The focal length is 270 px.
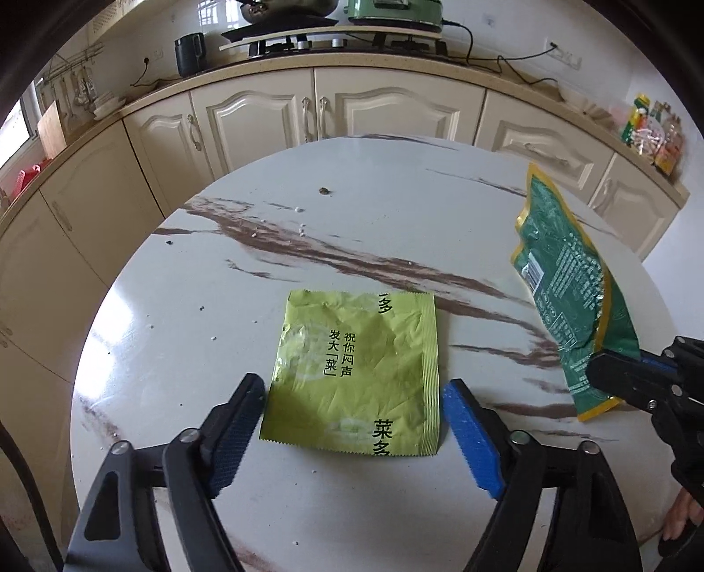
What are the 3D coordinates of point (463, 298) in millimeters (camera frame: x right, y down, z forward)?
(65, -7, 155)

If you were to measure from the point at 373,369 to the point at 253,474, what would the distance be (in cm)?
7.3

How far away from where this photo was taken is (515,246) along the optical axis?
0.183 m

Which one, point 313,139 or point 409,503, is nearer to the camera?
point 409,503

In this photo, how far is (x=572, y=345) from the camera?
100mm

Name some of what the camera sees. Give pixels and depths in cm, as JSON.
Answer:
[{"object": "light green packet", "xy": [358, 374], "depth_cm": 12.2}, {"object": "tabletop", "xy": [396, 229], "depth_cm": 18.7}]

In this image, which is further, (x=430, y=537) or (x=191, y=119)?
(x=191, y=119)

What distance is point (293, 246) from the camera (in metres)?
0.176

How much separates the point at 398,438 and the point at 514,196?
0.818ft

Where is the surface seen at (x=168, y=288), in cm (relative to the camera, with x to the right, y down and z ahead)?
(-12.2, -1.5, 15.7)

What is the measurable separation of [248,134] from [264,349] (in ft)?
2.575

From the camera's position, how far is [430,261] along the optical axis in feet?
0.559

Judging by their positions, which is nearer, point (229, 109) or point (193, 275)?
point (193, 275)

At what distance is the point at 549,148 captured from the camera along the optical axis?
480mm

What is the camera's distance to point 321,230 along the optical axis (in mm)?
185

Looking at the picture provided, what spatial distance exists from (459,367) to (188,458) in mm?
122

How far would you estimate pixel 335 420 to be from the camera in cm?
11.2

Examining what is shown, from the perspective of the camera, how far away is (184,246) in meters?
0.179
